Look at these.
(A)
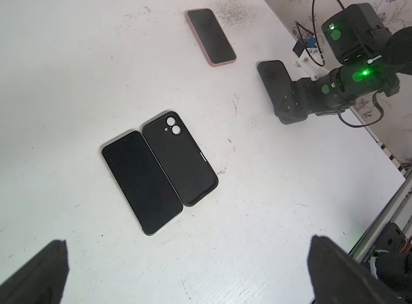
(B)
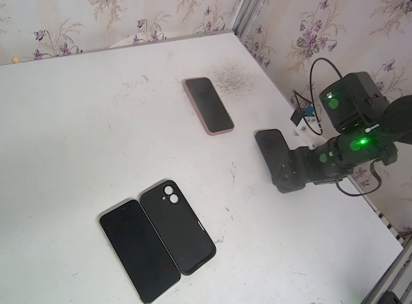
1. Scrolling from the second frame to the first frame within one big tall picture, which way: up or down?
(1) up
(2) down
2
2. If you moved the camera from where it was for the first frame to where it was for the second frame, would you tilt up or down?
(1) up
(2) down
1
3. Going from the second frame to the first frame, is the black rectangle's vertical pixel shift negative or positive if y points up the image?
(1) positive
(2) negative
1
